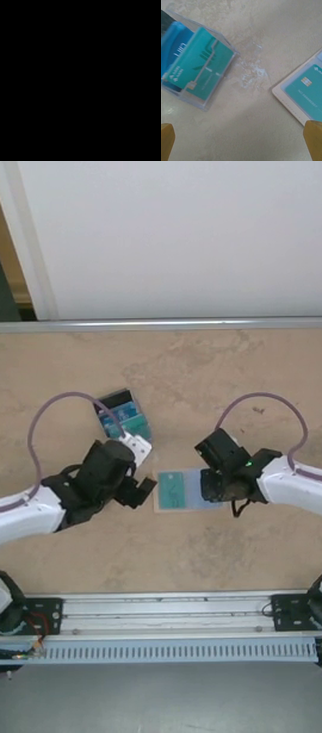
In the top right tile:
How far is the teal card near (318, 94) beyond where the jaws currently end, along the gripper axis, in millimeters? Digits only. 64
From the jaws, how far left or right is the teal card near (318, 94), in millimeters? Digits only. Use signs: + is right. 98
